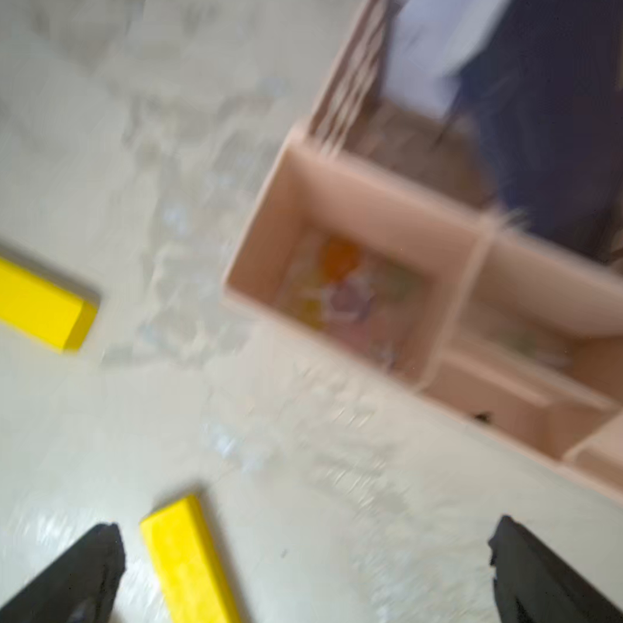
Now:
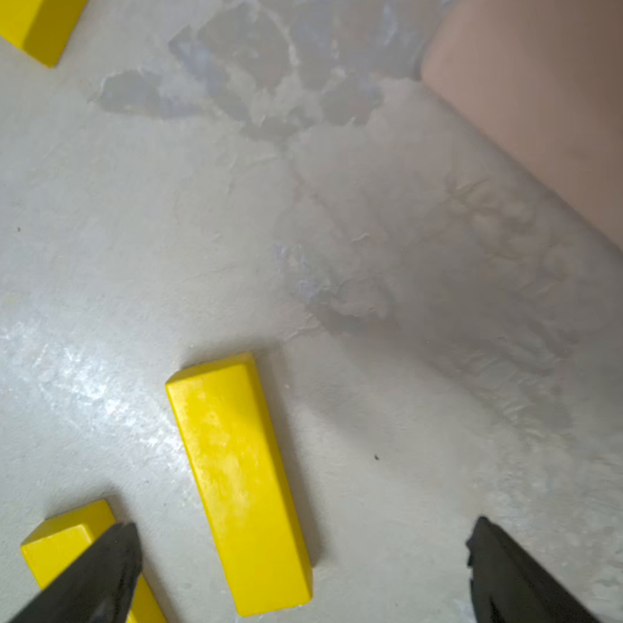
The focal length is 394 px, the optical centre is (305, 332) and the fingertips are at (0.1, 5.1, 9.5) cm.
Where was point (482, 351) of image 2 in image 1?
[336, 467]
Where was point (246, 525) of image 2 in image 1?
[196, 616]
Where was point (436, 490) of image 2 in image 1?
[329, 572]
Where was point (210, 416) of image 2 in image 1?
[167, 539]
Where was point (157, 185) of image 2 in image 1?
[132, 402]
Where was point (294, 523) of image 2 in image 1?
[230, 612]
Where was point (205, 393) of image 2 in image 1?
[163, 523]
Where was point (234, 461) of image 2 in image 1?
[184, 569]
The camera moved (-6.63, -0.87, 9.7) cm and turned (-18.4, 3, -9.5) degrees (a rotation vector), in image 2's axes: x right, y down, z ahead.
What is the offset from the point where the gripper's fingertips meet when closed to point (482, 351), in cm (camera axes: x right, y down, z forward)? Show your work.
In image 1: (336, 467)
Lens distortion: small
Corrected for the turn = (336, 467) rotated by (18.4, -3, 9.5) degrees = (303, 337)
Shift in x = 303 - 482 = -179 px
Pixels from centre = 303 - 305 = -2 px
Depth = (focal length * move right - pixels from centre * move ahead) / shift = (394 * (-6.63) - (-2) * 9.7) / (-179) = (-2612.22 - (-19.4)) / (-179) = -2592.82 / (-179) = 14.5 cm
Right of the camera = (x - centre x) * depth / focal length = (482 - 305) * 14.5 / 394 = 6.5 cm
Down from the camera = (y - centre y) * depth / focal length = (351 - 332) * 14.5 / 394 = 0.7 cm
Offset = (right, down, depth) - fingertips = (6.5, 0.7, 14.5) - (0.1, 5.1, 9.5) = (6.4, -4.4, 5.0) cm
Between the fingers? no
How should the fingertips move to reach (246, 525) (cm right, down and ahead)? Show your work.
In image 1: (196, 616)
Lens distortion: small, but non-square pixels can throw off triangulation
Depth ≈ 14.5 cm
Right of the camera ≈ -2.2 cm
Down from the camera ≈ 6.6 cm
Offset = (right, down, depth) - fingertips = (-2.2, 6.6, 14.5) - (0.1, 5.1, 9.5) = (-2.3, 1.5, 5.0) cm
Between the fingers? no
